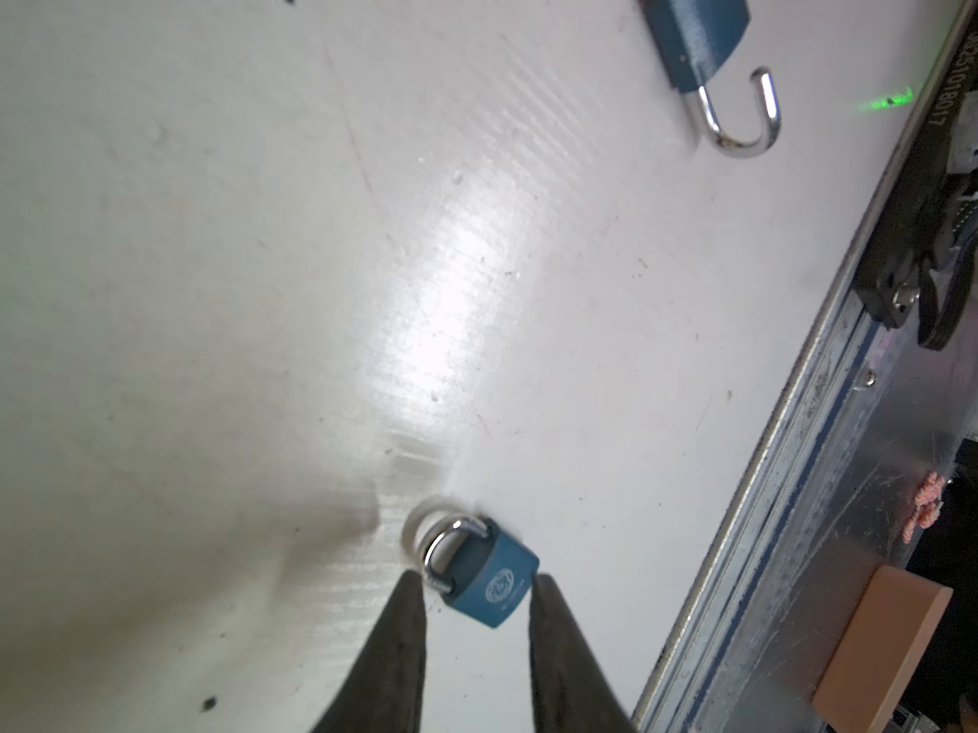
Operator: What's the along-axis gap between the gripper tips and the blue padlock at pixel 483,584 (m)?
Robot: 0.016
